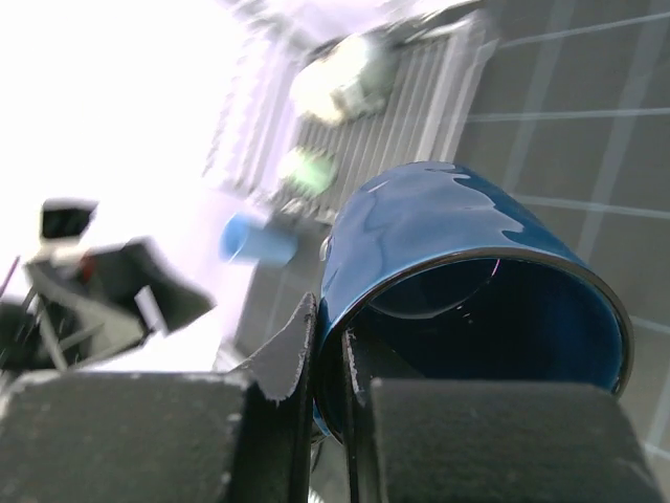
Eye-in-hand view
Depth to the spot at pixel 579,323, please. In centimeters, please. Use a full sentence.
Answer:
From the viewpoint of this photo, the spot at pixel 579,323 is 13 cm away.
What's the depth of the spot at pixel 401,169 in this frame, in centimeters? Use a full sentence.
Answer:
The camera sees the spot at pixel 401,169 at a depth of 16 cm.
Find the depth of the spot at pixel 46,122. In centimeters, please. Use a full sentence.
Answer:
The spot at pixel 46,122 appears at a camera distance of 68 cm.
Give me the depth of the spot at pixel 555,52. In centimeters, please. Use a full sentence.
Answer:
In camera coordinates, the spot at pixel 555,52 has a depth of 52 cm.
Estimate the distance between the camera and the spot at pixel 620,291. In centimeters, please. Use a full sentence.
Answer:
Measured from the camera, the spot at pixel 620,291 is 42 cm away.
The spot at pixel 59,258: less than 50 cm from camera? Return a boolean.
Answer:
True
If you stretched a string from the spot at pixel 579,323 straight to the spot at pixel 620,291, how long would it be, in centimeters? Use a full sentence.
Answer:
Between the spot at pixel 579,323 and the spot at pixel 620,291, the distance is 35 cm.
